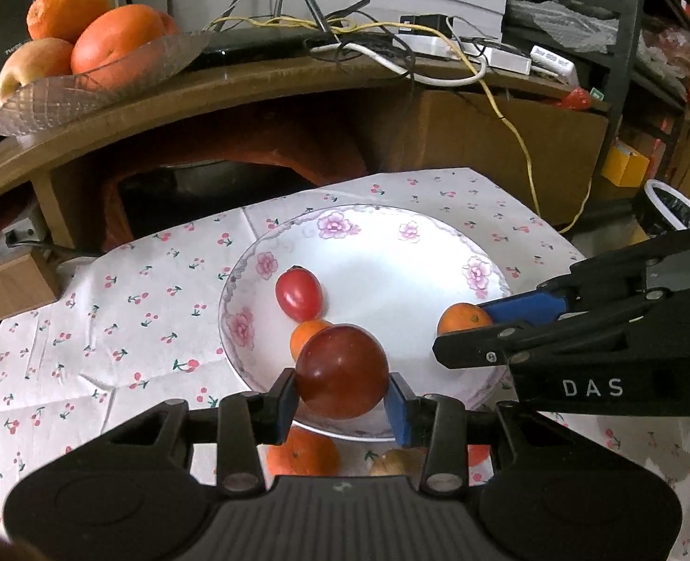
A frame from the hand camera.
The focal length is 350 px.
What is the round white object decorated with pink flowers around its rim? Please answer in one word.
Plate
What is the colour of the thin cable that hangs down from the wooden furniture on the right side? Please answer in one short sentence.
The thin hanging cable is yellow.
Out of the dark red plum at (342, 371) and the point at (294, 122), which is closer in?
the dark red plum at (342, 371)
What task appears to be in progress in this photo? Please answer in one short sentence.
Grippers are being used to handle small round fruits.
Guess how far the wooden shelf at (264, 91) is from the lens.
about 10.3 inches
